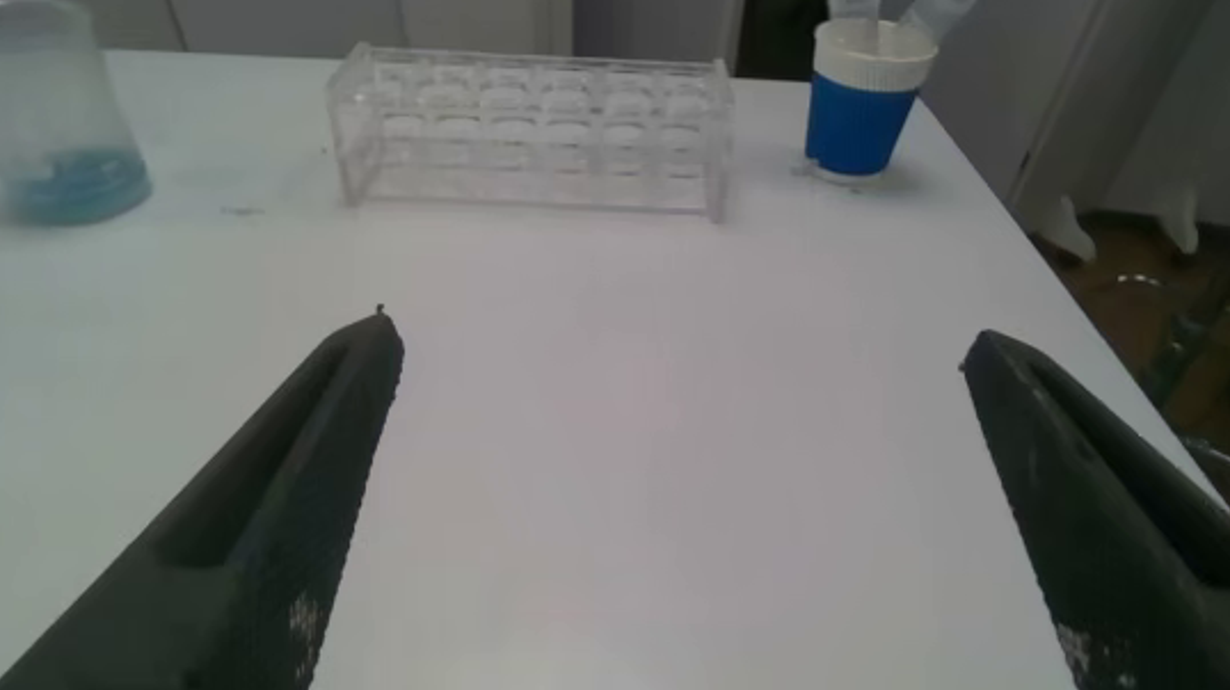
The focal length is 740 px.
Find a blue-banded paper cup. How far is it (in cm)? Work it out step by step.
Position in the image: (872, 60)
Opposite edges: (863, 179), (878, 24)
Apparent size = √((878 - 863)² + (179 - 24)²) = 156 px
Actual size ≈ 10.3 cm
Distance from the camera = focal length × actual size / apparent size = 740 × 10.3 / 156 = 48.9 cm
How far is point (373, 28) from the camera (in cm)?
130.6
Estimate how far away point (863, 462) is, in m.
0.33
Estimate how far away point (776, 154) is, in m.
0.55
